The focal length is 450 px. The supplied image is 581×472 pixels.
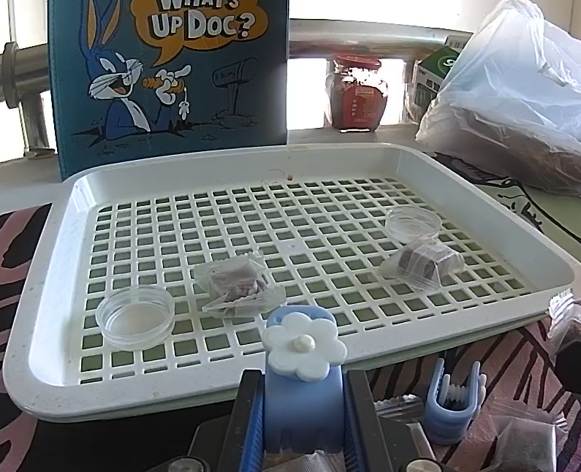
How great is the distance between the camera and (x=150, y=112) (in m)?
0.446

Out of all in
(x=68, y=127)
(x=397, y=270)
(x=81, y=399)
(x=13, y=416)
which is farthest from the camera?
(x=68, y=127)

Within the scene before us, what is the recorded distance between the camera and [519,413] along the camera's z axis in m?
0.164

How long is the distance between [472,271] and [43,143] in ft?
1.633

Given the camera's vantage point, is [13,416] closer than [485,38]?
Yes

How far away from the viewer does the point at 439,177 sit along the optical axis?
366 mm

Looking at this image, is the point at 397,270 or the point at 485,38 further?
the point at 485,38

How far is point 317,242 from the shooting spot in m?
0.301

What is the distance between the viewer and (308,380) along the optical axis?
0.108 metres

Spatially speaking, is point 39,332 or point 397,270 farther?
point 397,270

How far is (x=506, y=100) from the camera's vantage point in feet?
1.528

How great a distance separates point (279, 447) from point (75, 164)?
0.411 metres

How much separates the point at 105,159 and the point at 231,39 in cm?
18.3

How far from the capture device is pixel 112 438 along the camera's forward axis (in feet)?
0.553

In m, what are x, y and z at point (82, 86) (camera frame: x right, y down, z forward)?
(-0.209, -0.154, 0.404)

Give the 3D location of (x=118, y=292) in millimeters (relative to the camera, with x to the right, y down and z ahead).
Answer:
(-92, 29, 228)

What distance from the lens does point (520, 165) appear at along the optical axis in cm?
43.5

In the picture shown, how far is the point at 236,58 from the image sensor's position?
1.493ft

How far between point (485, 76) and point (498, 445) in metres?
0.454

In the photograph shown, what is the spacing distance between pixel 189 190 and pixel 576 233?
344 mm

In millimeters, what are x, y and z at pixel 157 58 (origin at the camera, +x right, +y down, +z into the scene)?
(-138, -187, 429)

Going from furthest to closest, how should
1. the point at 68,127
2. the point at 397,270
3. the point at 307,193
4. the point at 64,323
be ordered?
the point at 68,127
the point at 307,193
the point at 397,270
the point at 64,323

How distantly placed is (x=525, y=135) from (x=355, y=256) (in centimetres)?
28.6
